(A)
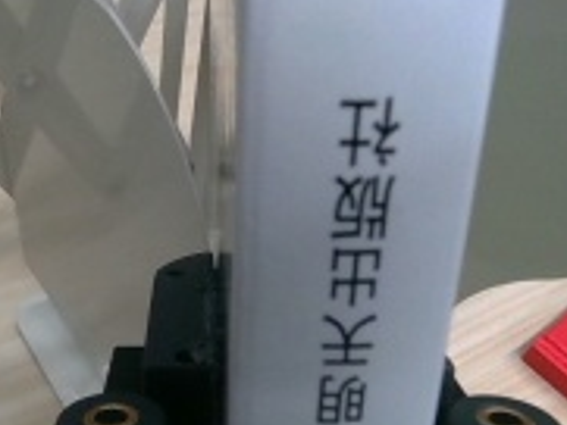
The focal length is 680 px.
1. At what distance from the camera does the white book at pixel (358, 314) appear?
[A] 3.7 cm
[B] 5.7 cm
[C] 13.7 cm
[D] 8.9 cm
[B]
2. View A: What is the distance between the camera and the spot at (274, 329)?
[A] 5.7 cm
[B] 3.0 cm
[A]
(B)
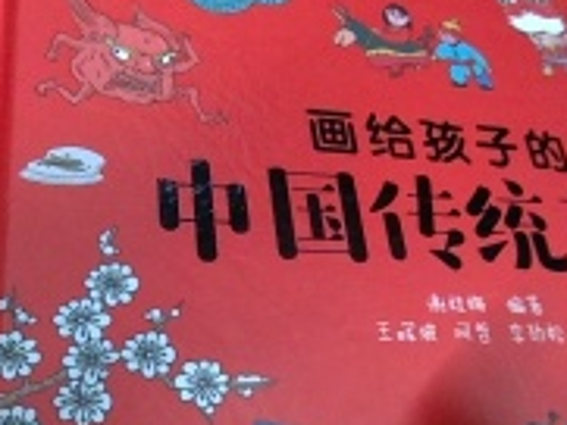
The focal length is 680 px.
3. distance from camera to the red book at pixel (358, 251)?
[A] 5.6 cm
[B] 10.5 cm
[B]
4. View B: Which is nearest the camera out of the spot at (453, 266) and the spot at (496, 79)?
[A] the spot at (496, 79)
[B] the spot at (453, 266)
[B]
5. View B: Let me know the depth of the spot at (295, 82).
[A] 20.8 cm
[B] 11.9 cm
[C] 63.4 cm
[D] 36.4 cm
[B]
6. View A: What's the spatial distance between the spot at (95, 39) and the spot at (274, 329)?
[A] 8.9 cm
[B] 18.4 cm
[A]
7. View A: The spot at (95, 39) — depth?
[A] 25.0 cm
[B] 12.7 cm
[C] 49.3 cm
[B]
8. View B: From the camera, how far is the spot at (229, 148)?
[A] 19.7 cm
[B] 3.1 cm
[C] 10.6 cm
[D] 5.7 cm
[C]
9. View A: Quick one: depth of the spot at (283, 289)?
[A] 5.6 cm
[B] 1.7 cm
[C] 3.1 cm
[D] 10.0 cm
[A]
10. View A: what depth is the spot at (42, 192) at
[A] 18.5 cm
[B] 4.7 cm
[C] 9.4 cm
[A]
